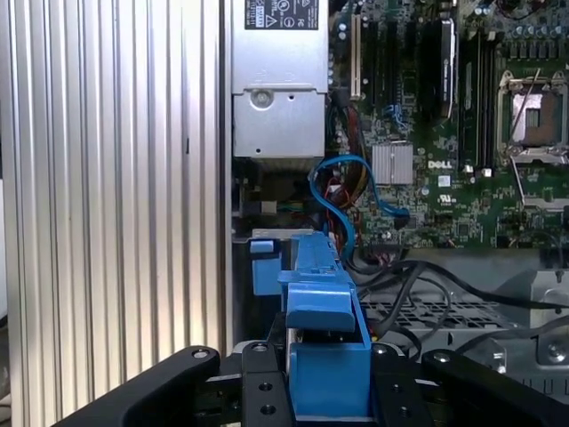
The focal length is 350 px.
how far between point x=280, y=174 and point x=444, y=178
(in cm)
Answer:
Approx. 17.9 centimeters
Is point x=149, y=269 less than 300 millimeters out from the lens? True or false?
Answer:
False
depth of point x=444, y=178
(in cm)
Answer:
Approx. 38.5 centimeters
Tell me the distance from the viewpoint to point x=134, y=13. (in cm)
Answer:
Approx. 39.8 centimeters
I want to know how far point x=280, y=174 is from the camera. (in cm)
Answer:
Approx. 37.6 centimeters
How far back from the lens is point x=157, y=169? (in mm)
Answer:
Approx. 407 millimeters
